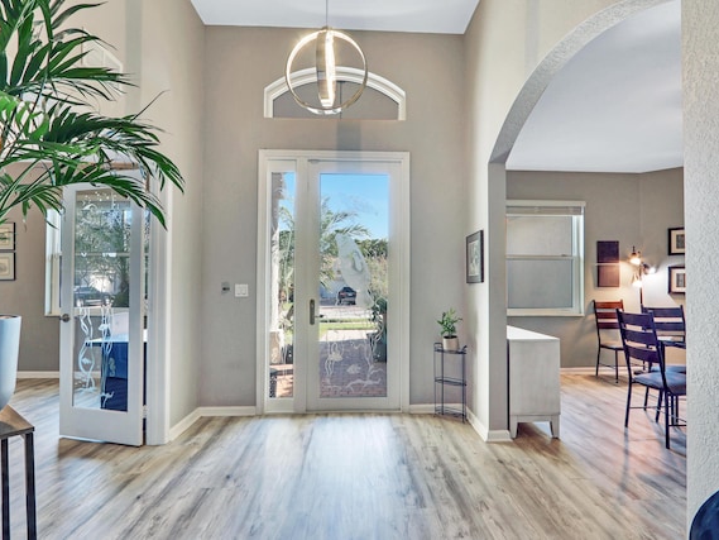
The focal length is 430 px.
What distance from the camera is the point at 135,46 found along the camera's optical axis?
3016 millimetres

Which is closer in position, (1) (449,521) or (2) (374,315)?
(1) (449,521)

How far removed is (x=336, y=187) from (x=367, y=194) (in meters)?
0.29

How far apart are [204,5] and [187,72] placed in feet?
2.05

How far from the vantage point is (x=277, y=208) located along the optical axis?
4.06m

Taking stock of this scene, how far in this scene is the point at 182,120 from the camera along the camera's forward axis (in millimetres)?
3556

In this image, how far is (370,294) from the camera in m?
4.05

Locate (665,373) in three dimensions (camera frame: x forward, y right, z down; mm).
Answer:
(3330, 2362, 800)

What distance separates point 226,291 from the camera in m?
3.96

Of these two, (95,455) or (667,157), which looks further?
(667,157)

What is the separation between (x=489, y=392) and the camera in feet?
10.9

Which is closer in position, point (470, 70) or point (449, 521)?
point (449, 521)

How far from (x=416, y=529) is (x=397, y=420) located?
1.65 meters

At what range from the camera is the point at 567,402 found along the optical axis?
14.7 feet

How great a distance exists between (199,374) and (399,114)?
3.06m

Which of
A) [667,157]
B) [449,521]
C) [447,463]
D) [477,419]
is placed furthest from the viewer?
[667,157]

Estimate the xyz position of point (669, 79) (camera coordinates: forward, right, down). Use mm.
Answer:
(3715, 2668, -1643)

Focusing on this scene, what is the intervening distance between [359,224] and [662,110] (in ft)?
10.8

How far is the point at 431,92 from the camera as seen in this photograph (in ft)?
13.4

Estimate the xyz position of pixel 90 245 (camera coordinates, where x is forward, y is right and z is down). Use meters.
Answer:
(3.34, -2.06, -0.18)

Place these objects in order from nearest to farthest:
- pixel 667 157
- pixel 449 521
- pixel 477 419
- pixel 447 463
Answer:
pixel 449 521, pixel 447 463, pixel 477 419, pixel 667 157

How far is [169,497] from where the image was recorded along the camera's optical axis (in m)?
2.43

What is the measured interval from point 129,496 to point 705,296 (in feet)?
9.39
